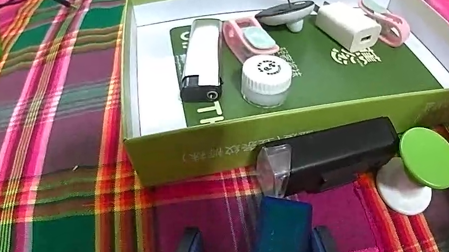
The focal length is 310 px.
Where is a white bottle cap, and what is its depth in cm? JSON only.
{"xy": [264, 73], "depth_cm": 15.9}
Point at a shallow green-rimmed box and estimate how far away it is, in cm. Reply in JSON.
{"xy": [172, 141], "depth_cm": 11.7}
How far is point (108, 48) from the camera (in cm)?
19.9
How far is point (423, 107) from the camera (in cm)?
15.1
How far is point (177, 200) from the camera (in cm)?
13.7
